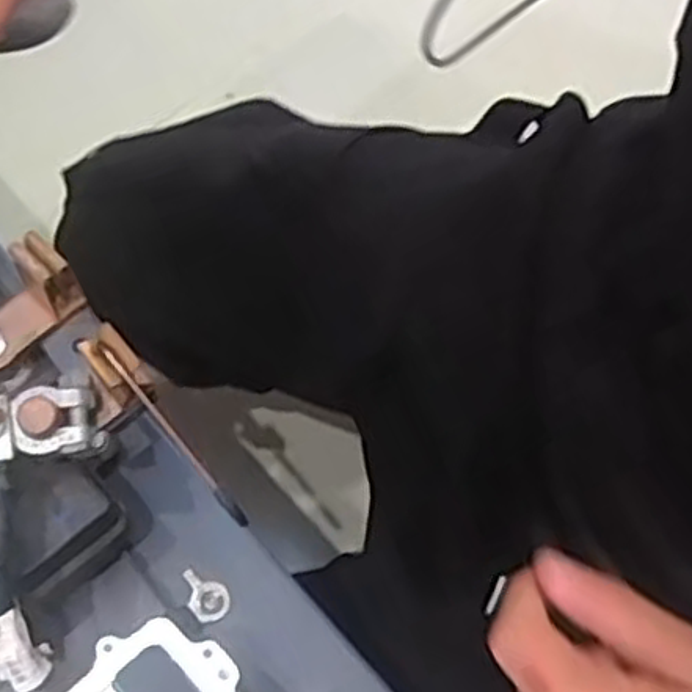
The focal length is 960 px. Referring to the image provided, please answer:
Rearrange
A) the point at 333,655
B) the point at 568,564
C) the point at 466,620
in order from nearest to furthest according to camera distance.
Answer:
1. the point at 568,564
2. the point at 333,655
3. the point at 466,620

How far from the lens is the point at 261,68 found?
38.03 inches

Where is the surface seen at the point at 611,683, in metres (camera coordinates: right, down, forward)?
(0.072, 0.093, 0.270)

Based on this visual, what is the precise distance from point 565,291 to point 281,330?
0.523ft

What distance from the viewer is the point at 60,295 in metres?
0.396

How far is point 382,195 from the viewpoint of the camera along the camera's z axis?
54.0 centimetres

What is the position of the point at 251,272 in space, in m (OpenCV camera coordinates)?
(-0.055, -0.042, 0.551)

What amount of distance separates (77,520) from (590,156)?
30.4 cm

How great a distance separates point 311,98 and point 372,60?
0.228ft

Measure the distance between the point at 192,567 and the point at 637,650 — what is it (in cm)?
21.2

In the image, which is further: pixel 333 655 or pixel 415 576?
pixel 415 576

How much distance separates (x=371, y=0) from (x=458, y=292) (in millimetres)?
591

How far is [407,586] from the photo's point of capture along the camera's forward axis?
524 mm

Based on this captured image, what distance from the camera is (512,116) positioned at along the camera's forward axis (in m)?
0.573

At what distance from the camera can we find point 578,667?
275mm

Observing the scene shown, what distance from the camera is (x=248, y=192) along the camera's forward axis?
21.76 inches

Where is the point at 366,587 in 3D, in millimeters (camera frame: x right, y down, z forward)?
(11, 136, 540)

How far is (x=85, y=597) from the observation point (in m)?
0.422

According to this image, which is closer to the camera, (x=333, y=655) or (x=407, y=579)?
(x=333, y=655)

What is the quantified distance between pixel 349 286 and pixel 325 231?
34 mm

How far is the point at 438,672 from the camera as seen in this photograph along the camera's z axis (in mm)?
525

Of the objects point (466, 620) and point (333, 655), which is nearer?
point (333, 655)

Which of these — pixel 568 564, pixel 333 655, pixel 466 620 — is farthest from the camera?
pixel 466 620
